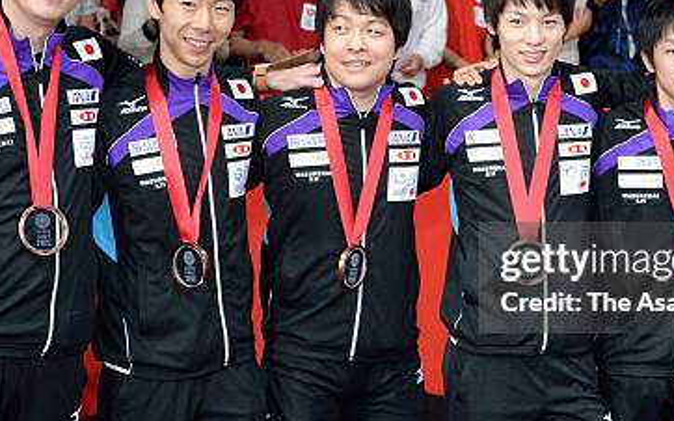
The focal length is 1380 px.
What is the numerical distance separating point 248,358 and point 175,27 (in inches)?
38.8

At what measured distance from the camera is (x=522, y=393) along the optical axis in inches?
162

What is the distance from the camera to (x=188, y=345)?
12.8ft

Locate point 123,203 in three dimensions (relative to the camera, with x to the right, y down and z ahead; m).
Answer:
(-0.61, -0.02, 3.96)

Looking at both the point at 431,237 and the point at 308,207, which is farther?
the point at 431,237

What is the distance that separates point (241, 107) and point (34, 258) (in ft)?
2.54

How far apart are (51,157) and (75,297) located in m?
0.39

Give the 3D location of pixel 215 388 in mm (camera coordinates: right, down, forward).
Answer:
(-347, 506, 3963)

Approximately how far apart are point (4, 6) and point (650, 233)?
6.72 feet

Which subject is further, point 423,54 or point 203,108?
point 423,54

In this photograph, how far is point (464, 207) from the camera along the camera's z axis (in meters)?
4.22

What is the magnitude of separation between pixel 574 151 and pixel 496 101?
0.28 metres

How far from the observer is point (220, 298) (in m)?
3.95

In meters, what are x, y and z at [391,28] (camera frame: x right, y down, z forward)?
(0.17, -0.56, 4.20)

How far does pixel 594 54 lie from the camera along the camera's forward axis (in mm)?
7979

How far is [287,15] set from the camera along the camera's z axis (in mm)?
7356

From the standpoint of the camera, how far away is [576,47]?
811 cm

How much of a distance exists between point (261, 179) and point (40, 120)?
0.75 meters

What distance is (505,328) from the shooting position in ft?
13.5

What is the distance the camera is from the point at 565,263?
4171 millimetres

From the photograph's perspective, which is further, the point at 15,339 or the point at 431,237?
the point at 431,237

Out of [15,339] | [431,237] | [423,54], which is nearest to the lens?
[15,339]

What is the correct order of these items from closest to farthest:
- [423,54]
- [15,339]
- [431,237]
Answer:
1. [15,339]
2. [431,237]
3. [423,54]
